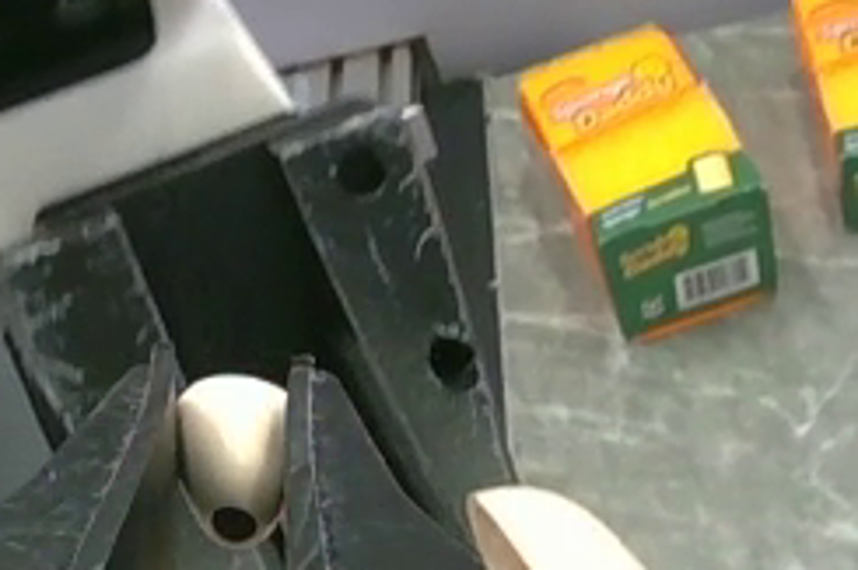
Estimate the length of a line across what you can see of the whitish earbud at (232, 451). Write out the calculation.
True size ≈ 1.8 cm
Opposite edges: (232, 375), (232, 543)
Size in the image = 543 − 375 = 168 px
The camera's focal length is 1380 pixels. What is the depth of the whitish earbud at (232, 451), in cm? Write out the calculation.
Depth = focal length × true size / size in the image = 1380 × 1.8 / 168 = 14.8 cm
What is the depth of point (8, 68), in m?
0.218
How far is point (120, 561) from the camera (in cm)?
9.7
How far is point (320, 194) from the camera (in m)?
0.214
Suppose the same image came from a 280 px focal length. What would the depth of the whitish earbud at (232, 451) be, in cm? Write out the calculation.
Depth = focal length × true size / size in the image = 280 × 1.8 / 168 = 3.0 cm
